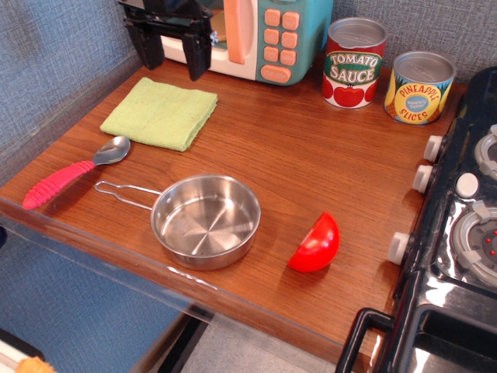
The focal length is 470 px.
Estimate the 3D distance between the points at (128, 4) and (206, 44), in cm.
8.7
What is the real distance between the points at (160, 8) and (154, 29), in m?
0.034
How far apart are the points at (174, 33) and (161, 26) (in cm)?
1.5
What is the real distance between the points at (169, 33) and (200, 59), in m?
0.037
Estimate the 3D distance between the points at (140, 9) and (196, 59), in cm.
6.7
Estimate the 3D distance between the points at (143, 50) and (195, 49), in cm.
6.6
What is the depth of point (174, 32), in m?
0.439
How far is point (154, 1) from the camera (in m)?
0.416
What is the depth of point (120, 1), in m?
0.449
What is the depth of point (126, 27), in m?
0.466
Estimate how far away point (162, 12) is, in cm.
42.1
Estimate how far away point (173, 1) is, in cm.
42.0
